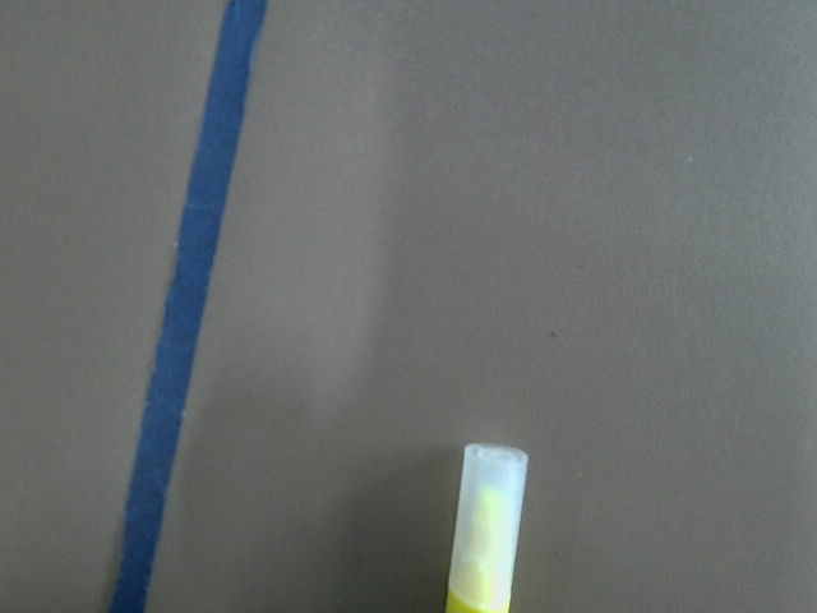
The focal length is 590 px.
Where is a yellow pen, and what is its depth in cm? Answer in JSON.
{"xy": [494, 469], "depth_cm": 14.5}
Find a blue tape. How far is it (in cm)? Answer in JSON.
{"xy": [243, 19], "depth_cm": 14.7}
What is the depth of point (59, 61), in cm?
14.7
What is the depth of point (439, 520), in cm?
15.4
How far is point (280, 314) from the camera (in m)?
0.15
